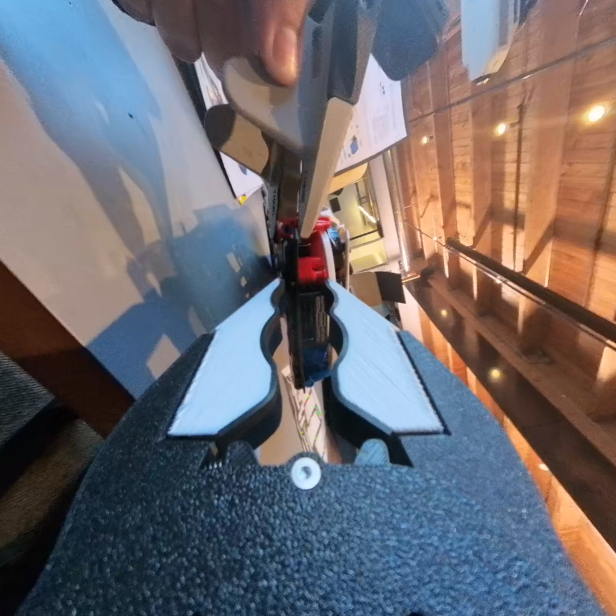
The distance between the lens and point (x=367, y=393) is 0.07m.
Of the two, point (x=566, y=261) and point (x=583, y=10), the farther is point (x=566, y=261).
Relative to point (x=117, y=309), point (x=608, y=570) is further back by 3.67m.
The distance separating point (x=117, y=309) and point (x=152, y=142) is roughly 0.14m.
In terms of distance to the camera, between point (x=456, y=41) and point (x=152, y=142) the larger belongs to point (x=456, y=41).
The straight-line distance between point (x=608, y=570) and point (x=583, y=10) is 6.93m.
